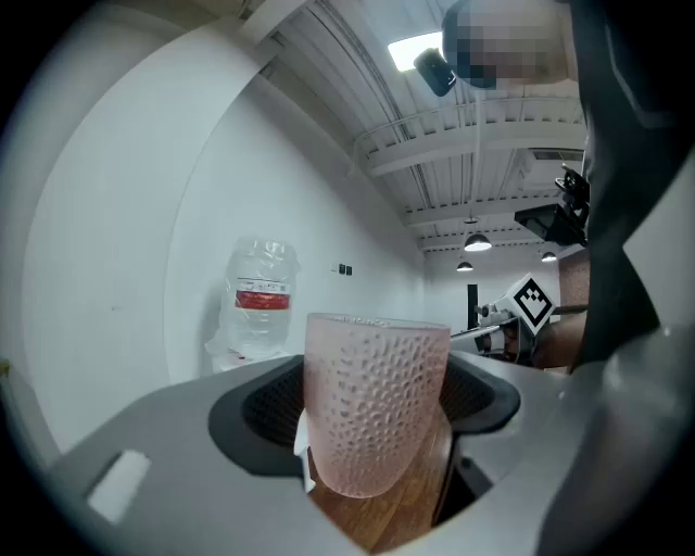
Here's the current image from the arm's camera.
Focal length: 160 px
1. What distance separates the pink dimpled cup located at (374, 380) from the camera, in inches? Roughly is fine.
3 in
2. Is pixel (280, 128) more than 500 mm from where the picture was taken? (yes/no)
yes
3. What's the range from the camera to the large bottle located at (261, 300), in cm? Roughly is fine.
51 cm
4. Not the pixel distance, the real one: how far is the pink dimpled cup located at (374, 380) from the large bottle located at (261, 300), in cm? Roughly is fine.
54 cm
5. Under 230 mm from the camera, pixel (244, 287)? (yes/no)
no
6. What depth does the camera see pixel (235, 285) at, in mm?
473 mm
